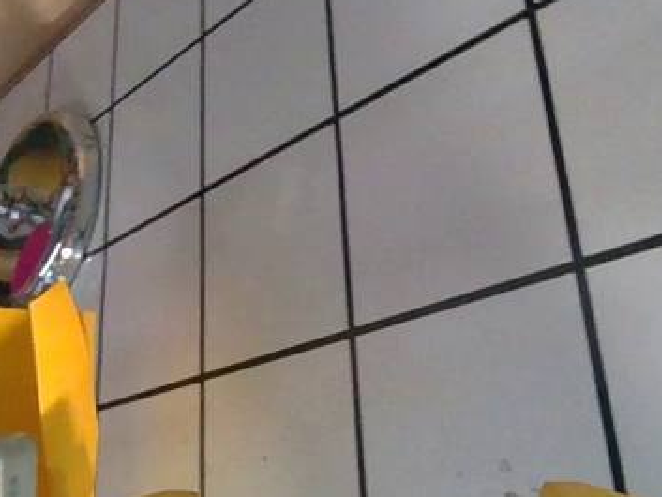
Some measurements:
closer to viewer the spot at pixel x=81, y=14 vs the spot at pixel x=392, y=145 - the spot at pixel x=392, y=145
camera distance the spot at pixel x=466, y=169 minus the spot at pixel x=640, y=458 - 6.8 centimeters
the spot at pixel x=415, y=411 depth (from camera) - 26.9 centimeters
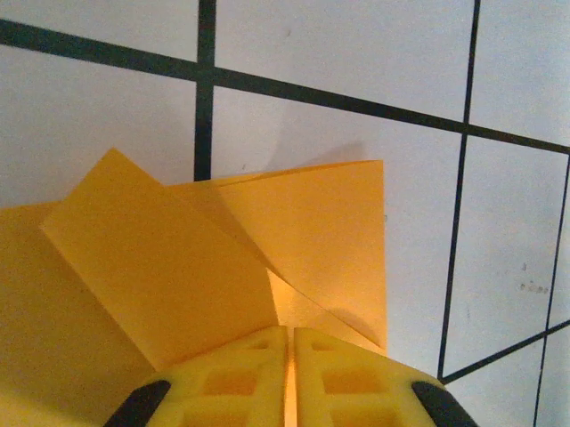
closer to viewer the spot at pixel x=532, y=344 vs the spot at pixel x=358, y=148 - the spot at pixel x=358, y=148
camera distance the spot at pixel x=491, y=242 minus the spot at pixel x=337, y=41 - 5.6 centimeters
the spot at pixel x=469, y=64 depth (from camera) - 12.6 centimeters
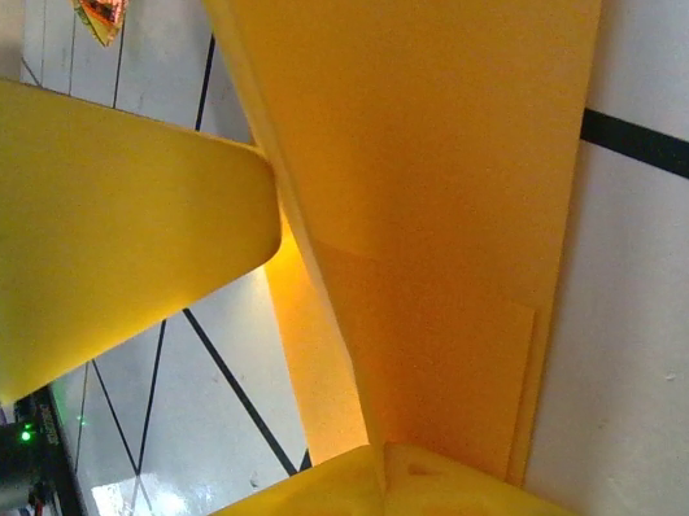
closer to viewer the spot at pixel x=140, y=103 vs the spot at pixel x=296, y=357 - the spot at pixel x=296, y=357
the spot at pixel x=568, y=458 depth (from camera) - 7.1 centimeters
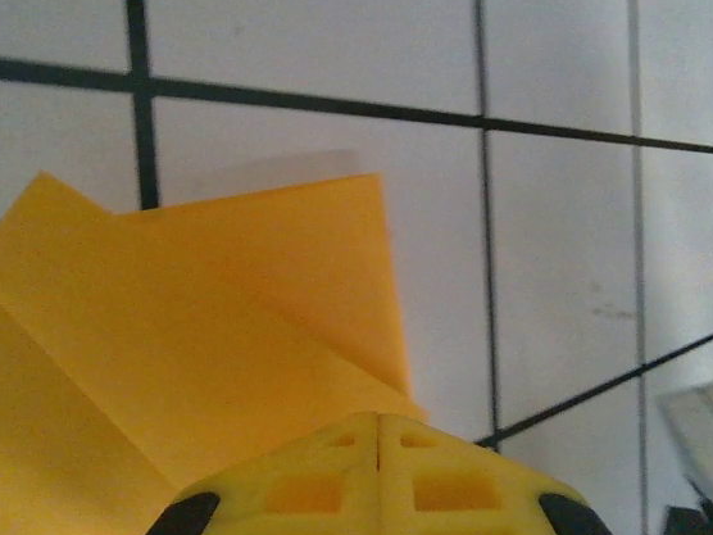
closer to viewer the spot at pixel x=72, y=18 vs the spot at pixel x=704, y=168 - the spot at pixel x=72, y=18
the spot at pixel x=45, y=439 depth (from camera) - 9.0 centimeters
